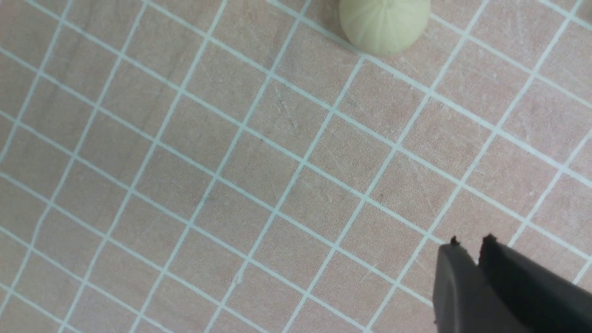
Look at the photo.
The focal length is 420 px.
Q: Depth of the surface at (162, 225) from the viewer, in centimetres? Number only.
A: 30.3
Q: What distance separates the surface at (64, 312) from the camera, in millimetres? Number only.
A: 321
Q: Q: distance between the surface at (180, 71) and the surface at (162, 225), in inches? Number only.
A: 4.3
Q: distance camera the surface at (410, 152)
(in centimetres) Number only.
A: 27.8
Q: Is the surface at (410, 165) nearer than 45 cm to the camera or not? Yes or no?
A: Yes.
